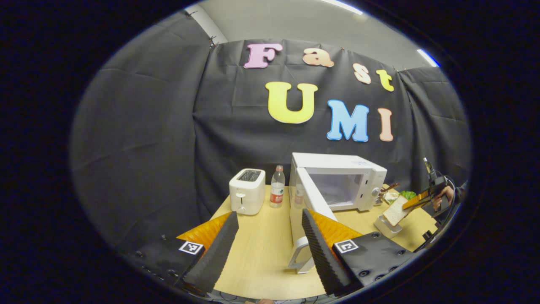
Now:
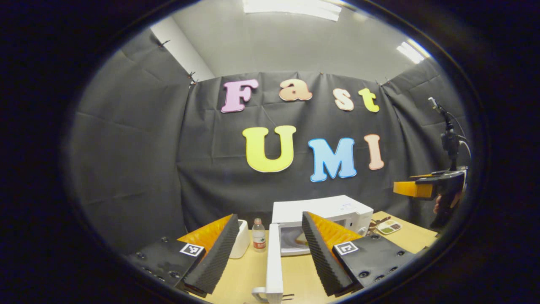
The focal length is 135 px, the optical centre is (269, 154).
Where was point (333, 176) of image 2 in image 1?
[347, 137]
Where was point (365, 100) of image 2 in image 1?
[382, 79]
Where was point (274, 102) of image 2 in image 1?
[297, 64]
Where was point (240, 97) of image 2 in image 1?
[264, 56]
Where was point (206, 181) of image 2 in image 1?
[223, 131]
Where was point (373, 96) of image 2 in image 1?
[389, 78]
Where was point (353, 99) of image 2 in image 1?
[371, 75]
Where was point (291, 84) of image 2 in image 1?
[314, 52]
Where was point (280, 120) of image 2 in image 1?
[302, 79]
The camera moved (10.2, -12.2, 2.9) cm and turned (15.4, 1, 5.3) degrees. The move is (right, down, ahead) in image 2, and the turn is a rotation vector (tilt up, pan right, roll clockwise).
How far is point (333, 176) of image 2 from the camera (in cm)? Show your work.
Same point in image 1: (347, 137)
Lens distortion: too large to triangulate
Depth by eye ~ 83.6 cm
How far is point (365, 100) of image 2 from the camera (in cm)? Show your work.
Same point in image 1: (382, 79)
Lens distortion: too large to triangulate
Depth by eye ~ 94.8 cm
